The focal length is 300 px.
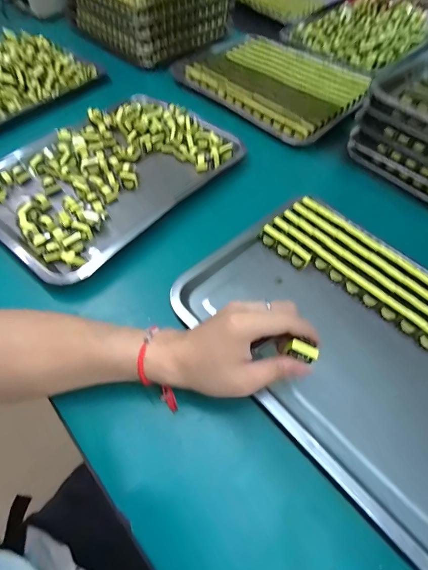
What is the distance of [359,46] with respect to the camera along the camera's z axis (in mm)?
674

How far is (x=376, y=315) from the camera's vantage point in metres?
0.364

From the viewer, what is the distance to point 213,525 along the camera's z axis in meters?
0.276

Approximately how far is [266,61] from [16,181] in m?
0.566

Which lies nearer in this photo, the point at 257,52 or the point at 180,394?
the point at 180,394

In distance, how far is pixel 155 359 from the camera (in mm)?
269

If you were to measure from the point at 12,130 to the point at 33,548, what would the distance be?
2.175 ft

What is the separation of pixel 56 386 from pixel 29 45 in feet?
2.328

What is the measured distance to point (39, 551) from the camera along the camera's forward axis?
36.4cm

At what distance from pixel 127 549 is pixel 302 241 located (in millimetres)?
449

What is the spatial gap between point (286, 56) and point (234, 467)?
2.557 feet

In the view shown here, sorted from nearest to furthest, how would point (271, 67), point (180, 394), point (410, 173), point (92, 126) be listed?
point (180, 394), point (410, 173), point (92, 126), point (271, 67)

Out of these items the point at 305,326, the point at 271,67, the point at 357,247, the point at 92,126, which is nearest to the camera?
the point at 305,326

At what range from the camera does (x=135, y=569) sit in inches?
14.21

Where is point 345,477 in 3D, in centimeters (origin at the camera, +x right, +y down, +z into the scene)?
(11.7, 17.2, 26.7)

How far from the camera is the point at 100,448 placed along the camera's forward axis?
29.9 cm

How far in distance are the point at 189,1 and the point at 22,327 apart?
0.777 meters

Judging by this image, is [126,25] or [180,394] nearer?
[180,394]

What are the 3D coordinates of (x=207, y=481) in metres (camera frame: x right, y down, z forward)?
(-0.007, 0.189, 0.290)

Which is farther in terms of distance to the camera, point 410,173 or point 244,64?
point 244,64

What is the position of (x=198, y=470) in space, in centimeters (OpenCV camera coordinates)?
(-1.5, 18.1, 29.4)

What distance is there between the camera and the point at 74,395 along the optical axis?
0.974 ft

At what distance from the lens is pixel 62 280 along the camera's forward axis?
1.178ft
